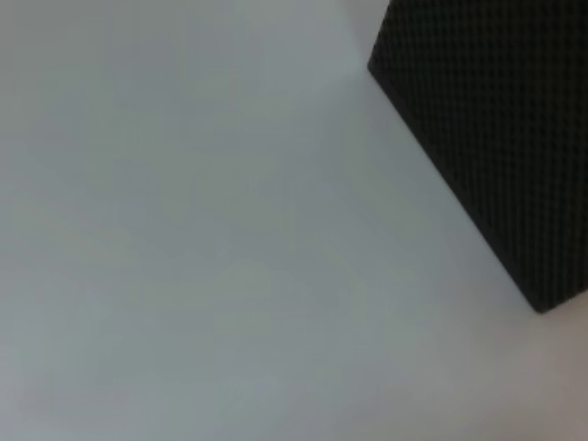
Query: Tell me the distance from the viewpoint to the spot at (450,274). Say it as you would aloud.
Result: Nine inches.
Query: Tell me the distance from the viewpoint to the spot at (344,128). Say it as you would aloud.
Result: Nine inches.
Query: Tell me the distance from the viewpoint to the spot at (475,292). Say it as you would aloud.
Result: Eight inches.
